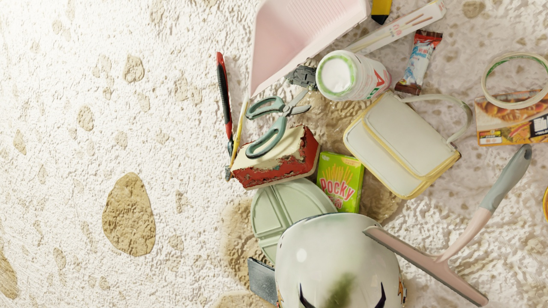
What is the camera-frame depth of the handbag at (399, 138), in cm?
64.2
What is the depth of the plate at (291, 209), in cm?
78.2
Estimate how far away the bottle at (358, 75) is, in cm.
59.9
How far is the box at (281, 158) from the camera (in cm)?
75.7
